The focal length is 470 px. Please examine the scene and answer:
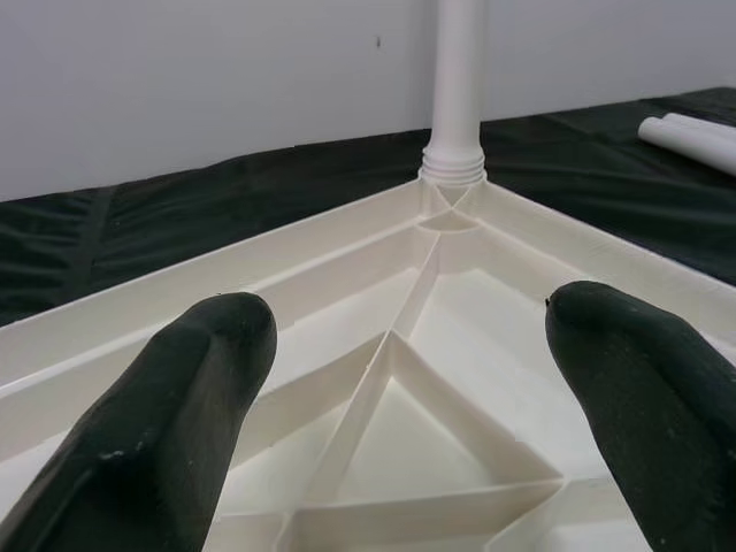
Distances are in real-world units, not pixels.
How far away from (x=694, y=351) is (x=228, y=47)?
472mm

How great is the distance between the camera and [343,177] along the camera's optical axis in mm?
466

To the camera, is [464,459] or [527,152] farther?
[527,152]

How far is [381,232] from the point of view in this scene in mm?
344

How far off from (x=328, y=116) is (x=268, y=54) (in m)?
0.086

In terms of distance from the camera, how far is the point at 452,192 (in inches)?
14.43

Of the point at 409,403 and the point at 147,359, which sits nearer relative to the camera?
the point at 147,359

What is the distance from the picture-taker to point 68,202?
44.6 centimetres

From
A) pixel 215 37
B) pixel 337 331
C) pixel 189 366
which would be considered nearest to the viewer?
pixel 189 366

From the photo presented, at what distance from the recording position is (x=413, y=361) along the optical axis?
24.7 centimetres

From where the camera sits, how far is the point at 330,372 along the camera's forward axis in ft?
0.767

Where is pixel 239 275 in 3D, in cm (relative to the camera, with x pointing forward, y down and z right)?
(28.4, 0.0, -8.0)

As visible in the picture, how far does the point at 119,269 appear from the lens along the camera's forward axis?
1.171ft

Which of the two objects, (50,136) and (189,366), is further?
(50,136)

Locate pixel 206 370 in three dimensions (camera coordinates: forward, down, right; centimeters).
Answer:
(6.9, 1.4, -2.4)

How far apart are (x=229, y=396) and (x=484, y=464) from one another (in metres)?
0.163

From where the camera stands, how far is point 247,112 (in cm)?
47.6

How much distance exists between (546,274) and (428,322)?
9.6 cm

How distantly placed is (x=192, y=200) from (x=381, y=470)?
322 mm

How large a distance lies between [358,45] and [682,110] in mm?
442

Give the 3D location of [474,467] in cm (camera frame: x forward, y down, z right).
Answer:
(21.0, 8.6, 4.5)

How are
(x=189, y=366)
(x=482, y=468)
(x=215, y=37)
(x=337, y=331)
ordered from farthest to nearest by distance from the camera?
(x=215, y=37) → (x=337, y=331) → (x=482, y=468) → (x=189, y=366)

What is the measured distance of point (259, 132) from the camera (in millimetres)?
491
